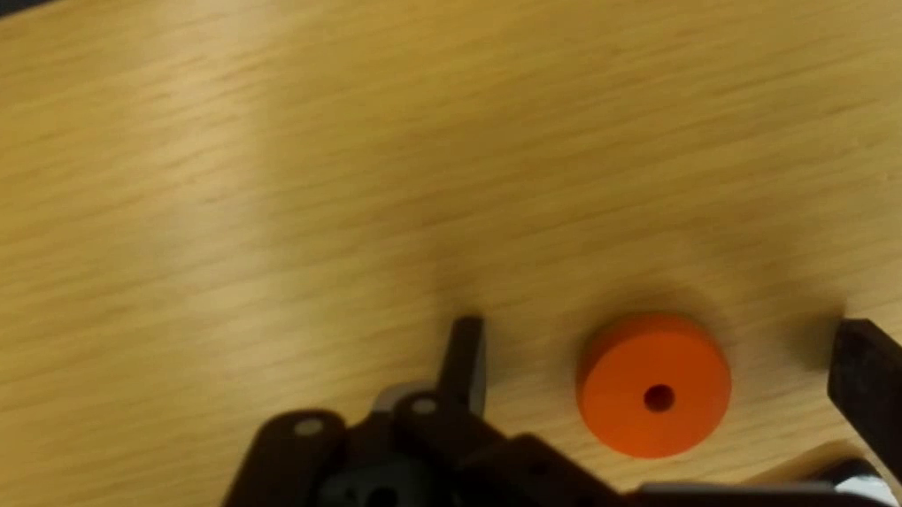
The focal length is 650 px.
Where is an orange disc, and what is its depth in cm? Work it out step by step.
Location: (655, 379)
Endpoints: (577, 385), (730, 385)
Apparent size = 730 − 577 = 153 px
Real size ≈ 3.6 cm
Distance = focal length × real size ÷ apparent size = 650 × 3.6 ÷ 153 = 15.3 cm
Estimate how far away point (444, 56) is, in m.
0.133
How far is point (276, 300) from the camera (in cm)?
15.1
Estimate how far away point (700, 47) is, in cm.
13.5
